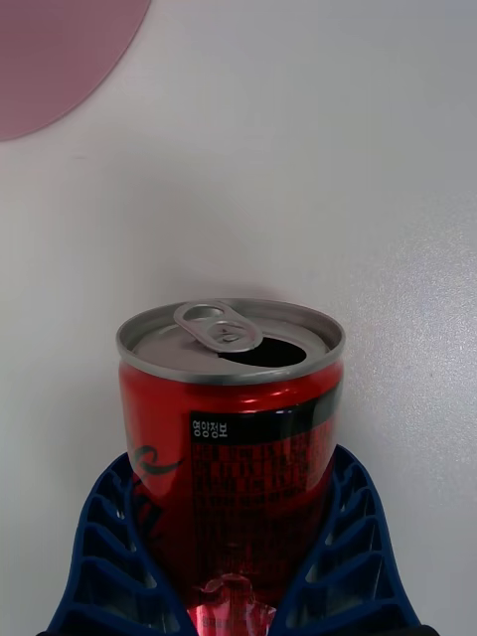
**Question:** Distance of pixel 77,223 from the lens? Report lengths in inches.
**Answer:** 6.3 inches

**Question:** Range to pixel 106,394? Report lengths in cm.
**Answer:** 16.0 centimeters

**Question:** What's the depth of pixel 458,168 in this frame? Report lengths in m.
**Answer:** 0.121 meters

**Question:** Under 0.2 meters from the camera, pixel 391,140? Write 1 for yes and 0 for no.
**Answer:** 1

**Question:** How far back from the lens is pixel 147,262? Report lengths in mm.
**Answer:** 153 millimeters

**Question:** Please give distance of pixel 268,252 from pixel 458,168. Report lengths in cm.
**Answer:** 6.5 centimeters

